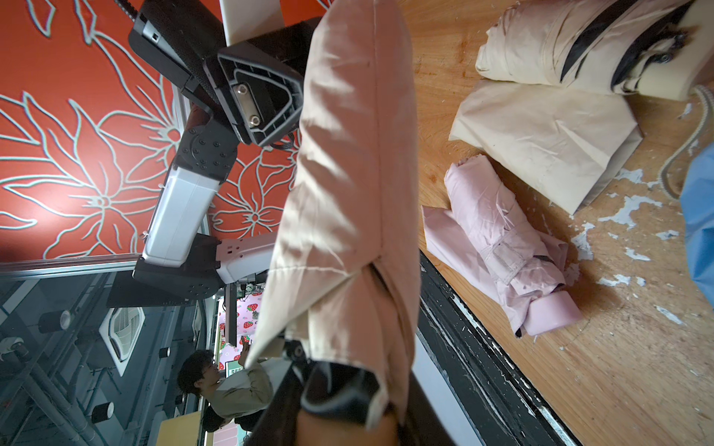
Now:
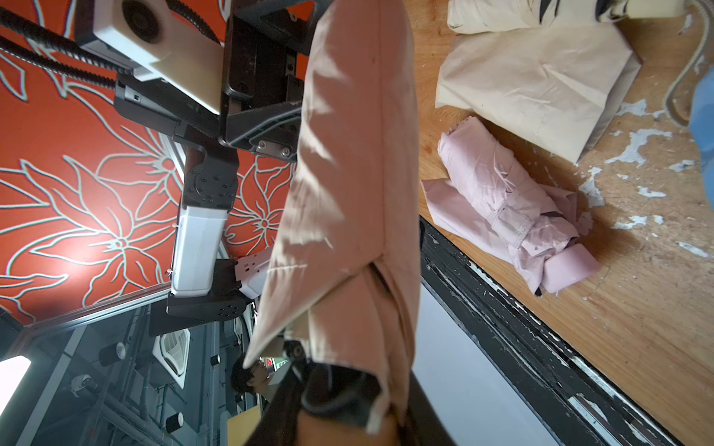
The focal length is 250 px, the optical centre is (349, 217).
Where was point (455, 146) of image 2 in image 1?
[462, 178]
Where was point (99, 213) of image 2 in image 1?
[89, 165]
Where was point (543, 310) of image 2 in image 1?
[518, 354]
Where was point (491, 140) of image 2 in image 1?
[496, 180]
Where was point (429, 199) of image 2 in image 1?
[426, 224]
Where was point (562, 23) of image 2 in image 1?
[579, 86]
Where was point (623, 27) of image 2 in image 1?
[631, 102]
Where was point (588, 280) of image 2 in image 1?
[566, 330]
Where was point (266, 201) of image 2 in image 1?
[261, 195]
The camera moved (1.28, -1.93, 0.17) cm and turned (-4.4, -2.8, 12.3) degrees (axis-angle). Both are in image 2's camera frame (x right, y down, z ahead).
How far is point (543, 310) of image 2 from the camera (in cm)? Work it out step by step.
Match in image 1: (518, 354)
Lens distortion: small, but non-square pixels can throw off triangulation
Depth ≈ 27.7 cm
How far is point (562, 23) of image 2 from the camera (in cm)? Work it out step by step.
Match in image 1: (579, 86)
Lens distortion: small, but non-square pixels can throw off triangulation
Depth ≈ 17.2 cm
